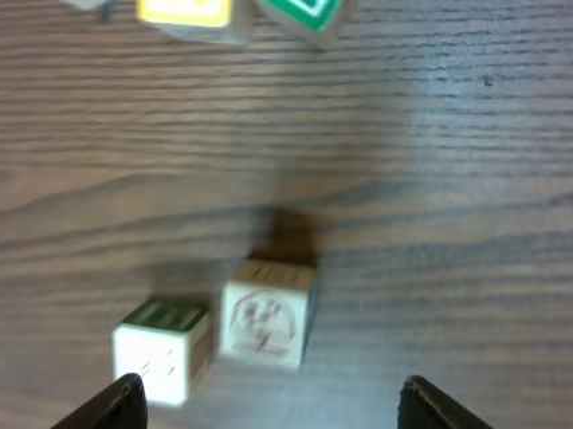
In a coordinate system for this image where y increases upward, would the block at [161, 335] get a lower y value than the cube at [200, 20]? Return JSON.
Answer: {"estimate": "yes"}
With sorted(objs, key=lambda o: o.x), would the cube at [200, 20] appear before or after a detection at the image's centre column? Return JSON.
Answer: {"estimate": "before"}
